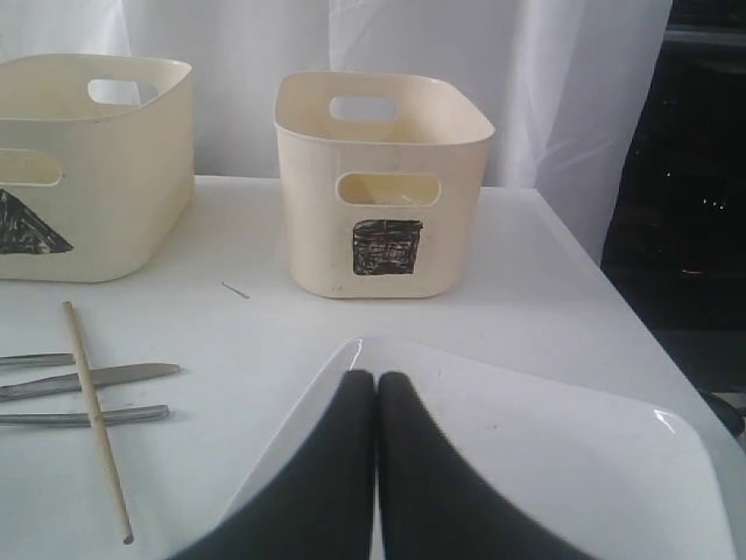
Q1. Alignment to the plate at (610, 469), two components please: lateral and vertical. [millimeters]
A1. 137mm to the right, 154mm down

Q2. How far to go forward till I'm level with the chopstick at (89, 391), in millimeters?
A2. 205mm

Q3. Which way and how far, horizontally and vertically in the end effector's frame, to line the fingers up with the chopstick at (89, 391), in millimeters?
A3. 169mm to the left, 128mm down

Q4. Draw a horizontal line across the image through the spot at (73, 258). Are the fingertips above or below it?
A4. below

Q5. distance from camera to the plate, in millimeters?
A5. 327mm

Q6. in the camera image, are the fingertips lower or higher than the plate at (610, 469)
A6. higher

